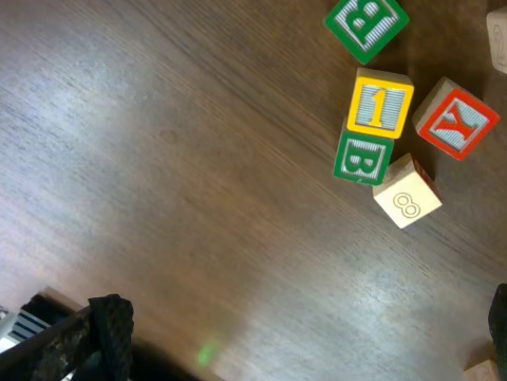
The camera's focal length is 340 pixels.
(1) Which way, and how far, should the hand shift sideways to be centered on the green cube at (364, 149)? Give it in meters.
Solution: Estimate: 0.038 meters to the right.
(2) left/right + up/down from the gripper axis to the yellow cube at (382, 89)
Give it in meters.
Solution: Shift 0.044 meters to the right and 0.041 meters up.
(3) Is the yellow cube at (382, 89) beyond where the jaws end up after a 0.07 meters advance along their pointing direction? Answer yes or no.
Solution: yes
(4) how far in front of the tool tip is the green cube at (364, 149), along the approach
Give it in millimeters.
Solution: 116 millimeters or so.
